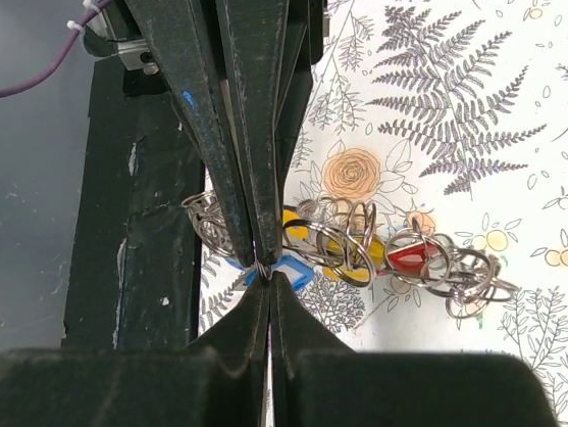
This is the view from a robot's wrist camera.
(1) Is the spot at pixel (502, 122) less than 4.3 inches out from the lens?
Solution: no
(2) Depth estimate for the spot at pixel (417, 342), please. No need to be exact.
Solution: 23 centimeters
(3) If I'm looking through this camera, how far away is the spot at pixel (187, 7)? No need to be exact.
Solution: 10 centimeters
